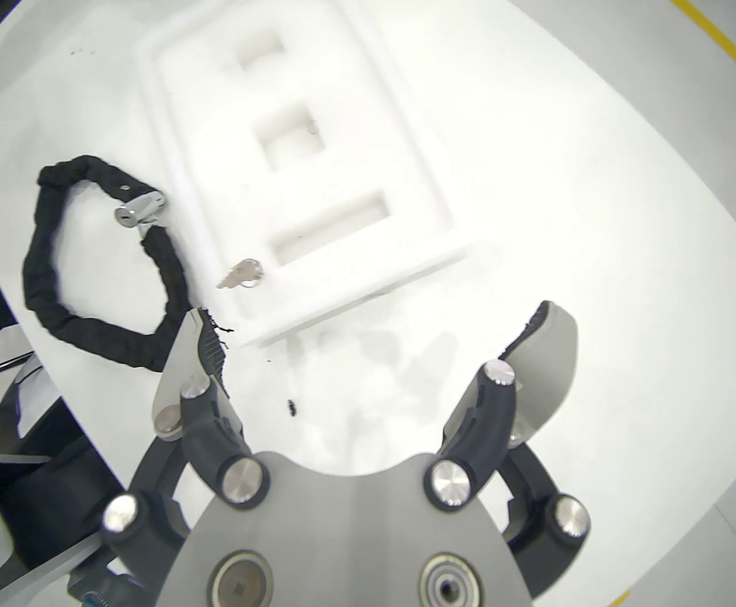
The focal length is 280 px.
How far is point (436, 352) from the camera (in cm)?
22.9
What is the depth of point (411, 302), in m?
0.233
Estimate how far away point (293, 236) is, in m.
0.212
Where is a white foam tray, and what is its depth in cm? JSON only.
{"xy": [305, 161], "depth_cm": 21.4}
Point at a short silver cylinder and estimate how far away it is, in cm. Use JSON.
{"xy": [141, 209], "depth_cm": 22.5}
